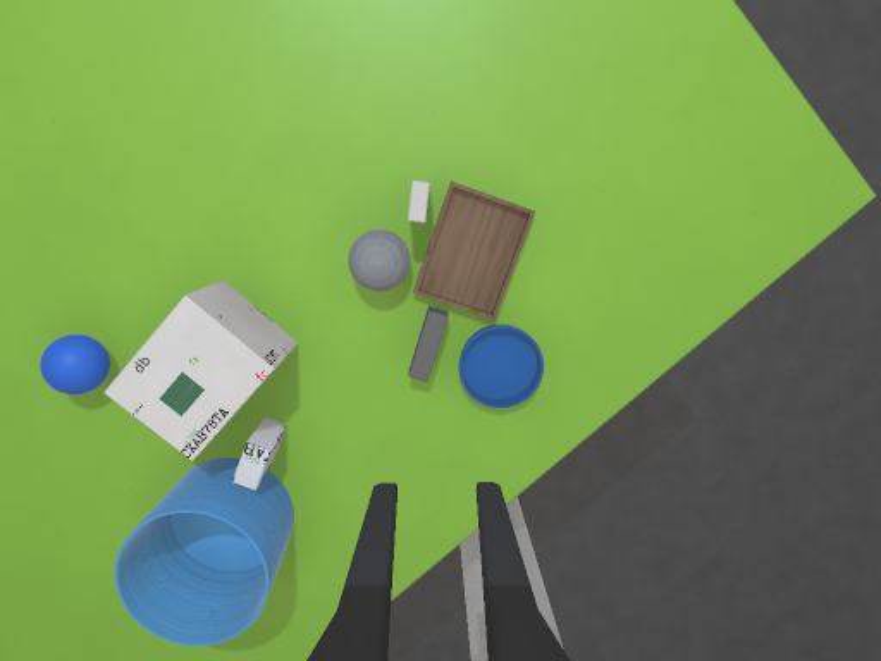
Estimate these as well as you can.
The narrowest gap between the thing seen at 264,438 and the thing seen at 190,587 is 0.6 centimeters.
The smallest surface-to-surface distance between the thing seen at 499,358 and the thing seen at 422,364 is 1.8 centimeters.
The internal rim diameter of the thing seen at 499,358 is 5.9 centimeters.
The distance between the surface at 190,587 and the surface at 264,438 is 13.6 centimeters.
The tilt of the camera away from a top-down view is 12°.
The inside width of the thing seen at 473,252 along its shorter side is 5.7 centimeters.
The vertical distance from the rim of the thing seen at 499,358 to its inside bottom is 1.2 centimeters.
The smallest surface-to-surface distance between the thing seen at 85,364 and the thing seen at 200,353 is 2.4 centimeters.
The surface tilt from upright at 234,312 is 0°.
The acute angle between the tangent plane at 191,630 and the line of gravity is 0°.
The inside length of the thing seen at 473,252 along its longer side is 7.7 centimeters.
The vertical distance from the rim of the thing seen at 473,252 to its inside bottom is 0.8 centimeters.
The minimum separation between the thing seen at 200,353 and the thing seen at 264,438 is 1.9 centimeters.
